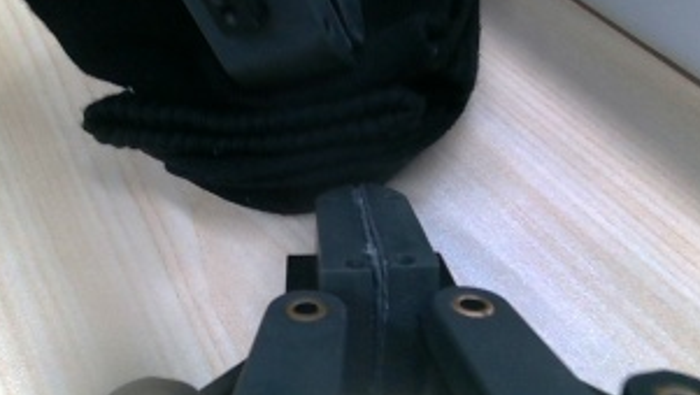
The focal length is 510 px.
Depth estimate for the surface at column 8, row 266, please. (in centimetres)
about 11.6 cm
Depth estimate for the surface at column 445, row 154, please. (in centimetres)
about 12.8 cm
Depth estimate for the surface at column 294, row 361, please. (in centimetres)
about 5.8 cm
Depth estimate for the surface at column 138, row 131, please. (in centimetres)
about 10.6 cm
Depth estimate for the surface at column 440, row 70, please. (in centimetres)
about 10.7 cm
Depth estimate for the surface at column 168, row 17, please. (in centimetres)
about 9.6 cm
